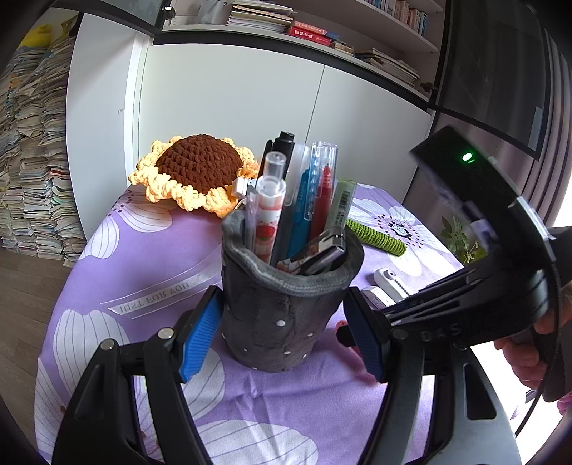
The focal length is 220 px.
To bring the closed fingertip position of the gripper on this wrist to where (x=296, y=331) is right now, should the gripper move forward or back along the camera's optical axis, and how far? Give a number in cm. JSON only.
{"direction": "back", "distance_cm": 3.1}

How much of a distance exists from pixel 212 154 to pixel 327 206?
0.717ft

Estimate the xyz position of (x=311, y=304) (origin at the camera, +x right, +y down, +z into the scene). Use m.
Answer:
(0.010, 0.029, 0.087)

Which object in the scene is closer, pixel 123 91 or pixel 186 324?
pixel 186 324

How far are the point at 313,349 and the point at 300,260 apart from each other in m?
0.10

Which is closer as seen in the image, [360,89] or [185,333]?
[185,333]

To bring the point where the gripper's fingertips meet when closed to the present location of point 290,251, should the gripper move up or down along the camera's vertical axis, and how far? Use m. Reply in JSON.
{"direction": "up", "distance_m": 0.025}

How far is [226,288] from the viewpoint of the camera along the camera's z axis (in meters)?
0.10

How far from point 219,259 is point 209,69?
0.54 metres

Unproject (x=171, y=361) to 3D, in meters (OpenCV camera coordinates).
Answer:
(-0.041, 0.046, 0.061)

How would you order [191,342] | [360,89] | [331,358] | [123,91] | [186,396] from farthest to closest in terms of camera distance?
[360,89]
[123,91]
[331,358]
[186,396]
[191,342]

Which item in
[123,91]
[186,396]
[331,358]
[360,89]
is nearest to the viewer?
[186,396]

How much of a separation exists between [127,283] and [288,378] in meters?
0.16

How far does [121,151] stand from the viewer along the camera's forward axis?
0.44 m

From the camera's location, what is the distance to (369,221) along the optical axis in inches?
14.30

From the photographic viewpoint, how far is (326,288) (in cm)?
8.3

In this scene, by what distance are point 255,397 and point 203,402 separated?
35 millimetres

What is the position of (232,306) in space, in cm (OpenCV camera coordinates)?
(-2.7, 3.5, 10.1)

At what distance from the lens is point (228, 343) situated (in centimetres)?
13.2

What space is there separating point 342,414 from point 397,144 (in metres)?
0.87

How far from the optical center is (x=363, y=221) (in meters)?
0.36

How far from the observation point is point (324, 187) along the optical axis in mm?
110

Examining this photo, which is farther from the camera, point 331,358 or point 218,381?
point 331,358

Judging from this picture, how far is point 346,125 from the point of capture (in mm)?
644

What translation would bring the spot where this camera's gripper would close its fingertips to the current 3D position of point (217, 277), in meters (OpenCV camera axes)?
(-0.065, 0.006, 0.067)

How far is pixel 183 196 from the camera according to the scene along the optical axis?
0.22 meters

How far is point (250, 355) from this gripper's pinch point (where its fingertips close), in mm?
48
